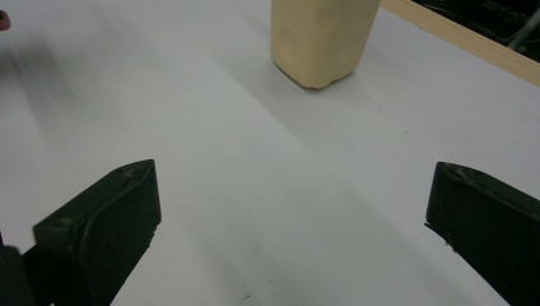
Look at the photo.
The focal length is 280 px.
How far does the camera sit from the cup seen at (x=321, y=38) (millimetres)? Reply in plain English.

Relative to the camera, the cup seen at (x=321, y=38) sits at a depth of 241 millimetres.

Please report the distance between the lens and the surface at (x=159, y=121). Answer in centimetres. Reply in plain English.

The surface at (x=159, y=121) appears at a camera distance of 27.1 centimetres.

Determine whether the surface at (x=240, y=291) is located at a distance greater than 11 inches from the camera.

no

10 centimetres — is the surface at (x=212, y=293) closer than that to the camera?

no

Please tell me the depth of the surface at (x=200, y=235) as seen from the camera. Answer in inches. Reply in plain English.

The z-distance from the camera to the surface at (x=200, y=235) is 8.2 inches.

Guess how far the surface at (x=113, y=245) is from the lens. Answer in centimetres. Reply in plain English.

Relative to the camera, the surface at (x=113, y=245) sits at a depth of 6.3 centimetres.

